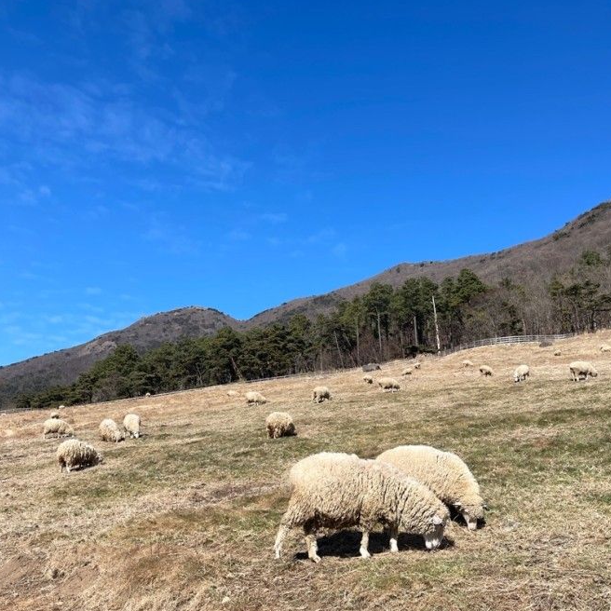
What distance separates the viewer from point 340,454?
31.1 ft

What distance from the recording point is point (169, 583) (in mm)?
8045

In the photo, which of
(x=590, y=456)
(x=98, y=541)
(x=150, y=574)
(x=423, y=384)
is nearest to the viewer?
(x=150, y=574)

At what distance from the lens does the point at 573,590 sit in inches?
257

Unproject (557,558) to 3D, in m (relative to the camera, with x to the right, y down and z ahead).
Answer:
(4.02, 4.05, 7.56)

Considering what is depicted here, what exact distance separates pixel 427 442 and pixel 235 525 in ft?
29.2

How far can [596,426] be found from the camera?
16.0 meters

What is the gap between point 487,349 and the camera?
6373 cm

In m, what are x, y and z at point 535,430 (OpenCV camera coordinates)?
(7.98, 4.38, 16.62)

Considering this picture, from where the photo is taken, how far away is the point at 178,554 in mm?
9031

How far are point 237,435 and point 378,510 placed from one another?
1627cm

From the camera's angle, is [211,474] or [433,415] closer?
[211,474]

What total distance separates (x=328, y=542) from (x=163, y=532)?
370 centimetres

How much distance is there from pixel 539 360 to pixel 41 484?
1762 inches

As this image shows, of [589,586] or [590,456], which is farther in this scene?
[590,456]

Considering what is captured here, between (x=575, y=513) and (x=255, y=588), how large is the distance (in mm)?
6415

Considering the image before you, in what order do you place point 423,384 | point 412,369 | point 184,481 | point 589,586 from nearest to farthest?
point 589,586, point 184,481, point 423,384, point 412,369

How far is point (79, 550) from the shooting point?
9942 millimetres

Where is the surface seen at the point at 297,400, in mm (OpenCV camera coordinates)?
(-676, 8272, 41872)

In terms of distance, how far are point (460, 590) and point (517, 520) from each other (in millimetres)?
3476

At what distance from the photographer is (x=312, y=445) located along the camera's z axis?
62.4 ft

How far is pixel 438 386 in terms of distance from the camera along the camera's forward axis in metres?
35.7

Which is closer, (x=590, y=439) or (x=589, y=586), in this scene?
(x=589, y=586)
